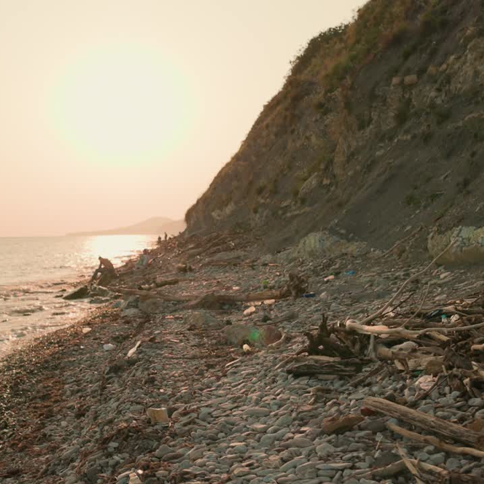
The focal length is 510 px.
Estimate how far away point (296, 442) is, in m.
5.395
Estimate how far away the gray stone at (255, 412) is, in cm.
651.2
